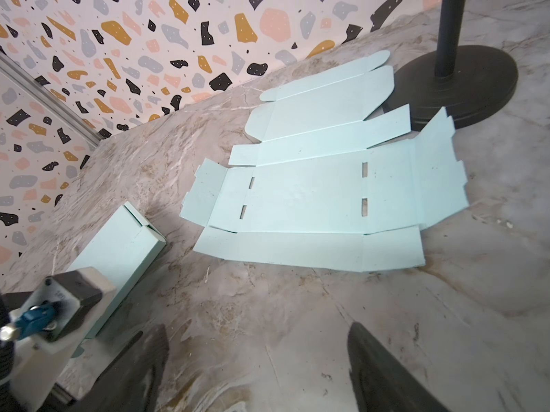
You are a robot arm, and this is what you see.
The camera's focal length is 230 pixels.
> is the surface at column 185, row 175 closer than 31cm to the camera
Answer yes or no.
No
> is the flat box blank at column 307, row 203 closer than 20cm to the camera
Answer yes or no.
No
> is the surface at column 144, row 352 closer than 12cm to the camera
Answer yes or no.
Yes
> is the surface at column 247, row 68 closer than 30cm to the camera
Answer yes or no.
No
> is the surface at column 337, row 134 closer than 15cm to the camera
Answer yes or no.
No
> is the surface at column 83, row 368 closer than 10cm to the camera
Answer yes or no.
No
